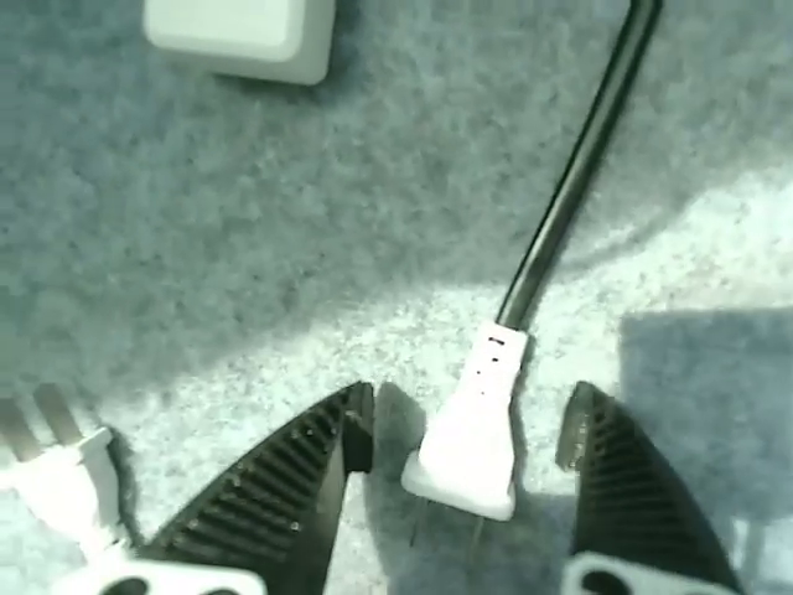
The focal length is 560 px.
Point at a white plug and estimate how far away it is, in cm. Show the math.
Location: (461, 467)
Edges: (453, 506), (509, 328)
Apparent span = √((509 - 453)² + (506 - 328)²) = 187 px
Actual span ≈ 4.1 cm
Distance from the camera = focal length × actual span / apparent span = 560 × 4.1 / 187 = 12.3 cm
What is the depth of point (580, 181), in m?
0.110
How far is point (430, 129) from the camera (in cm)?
11.6
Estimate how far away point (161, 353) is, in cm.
13.3
